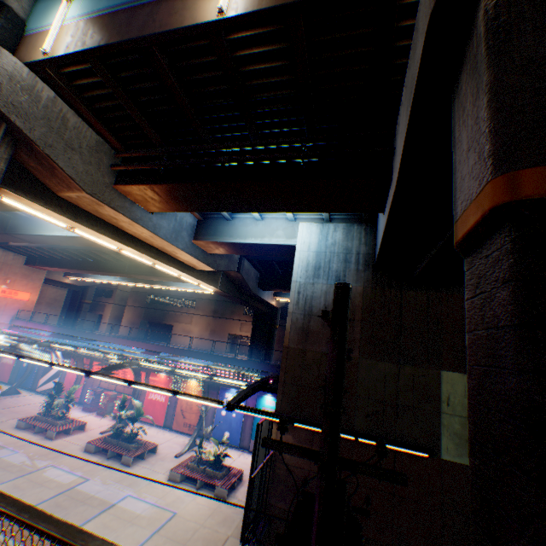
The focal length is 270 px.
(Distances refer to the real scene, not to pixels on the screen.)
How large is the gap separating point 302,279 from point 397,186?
7.06 meters

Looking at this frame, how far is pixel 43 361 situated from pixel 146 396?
14.6 m

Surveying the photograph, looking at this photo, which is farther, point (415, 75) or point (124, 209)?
point (124, 209)

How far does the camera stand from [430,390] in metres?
10.3

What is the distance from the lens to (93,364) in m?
28.6

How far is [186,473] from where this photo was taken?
16.7m

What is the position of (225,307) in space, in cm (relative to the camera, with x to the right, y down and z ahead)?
(-854, 623, 4922)

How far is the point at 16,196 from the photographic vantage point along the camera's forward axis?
8633mm

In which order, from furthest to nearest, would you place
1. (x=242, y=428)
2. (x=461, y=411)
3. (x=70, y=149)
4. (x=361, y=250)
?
1. (x=242, y=428)
2. (x=361, y=250)
3. (x=461, y=411)
4. (x=70, y=149)

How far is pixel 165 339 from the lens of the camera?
53000 millimetres

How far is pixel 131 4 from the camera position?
665 centimetres

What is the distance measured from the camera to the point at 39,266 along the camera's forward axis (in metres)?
34.1

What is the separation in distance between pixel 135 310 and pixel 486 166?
59942 millimetres

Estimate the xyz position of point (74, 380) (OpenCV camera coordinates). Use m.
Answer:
(-20.93, 11.39, 28.81)

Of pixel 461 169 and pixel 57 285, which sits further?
pixel 57 285

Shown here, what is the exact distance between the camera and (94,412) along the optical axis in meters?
26.4

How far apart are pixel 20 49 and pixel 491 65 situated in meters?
11.2

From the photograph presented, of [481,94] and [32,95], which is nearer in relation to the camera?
[481,94]

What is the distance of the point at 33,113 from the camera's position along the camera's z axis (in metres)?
7.54

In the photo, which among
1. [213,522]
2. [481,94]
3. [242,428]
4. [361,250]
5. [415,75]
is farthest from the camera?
[242,428]

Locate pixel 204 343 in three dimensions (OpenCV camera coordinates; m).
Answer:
(-12.19, 12.50, 48.47)

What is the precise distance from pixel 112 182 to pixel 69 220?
85.2 inches

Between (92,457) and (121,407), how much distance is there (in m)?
3.18
